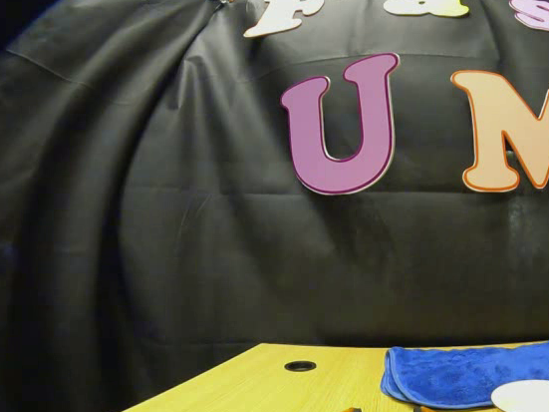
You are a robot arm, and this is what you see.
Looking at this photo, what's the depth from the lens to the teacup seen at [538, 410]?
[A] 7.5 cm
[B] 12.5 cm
B
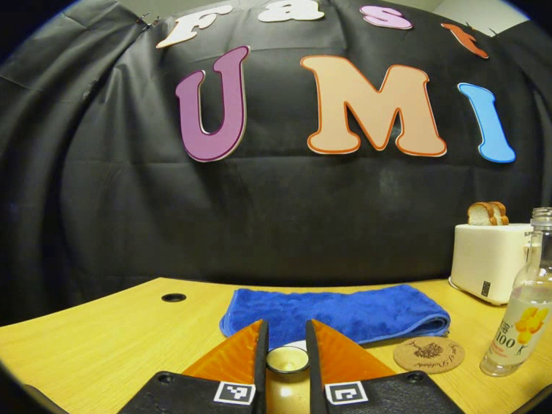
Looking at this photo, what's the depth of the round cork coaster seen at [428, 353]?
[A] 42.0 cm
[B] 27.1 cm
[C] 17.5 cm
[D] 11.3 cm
C
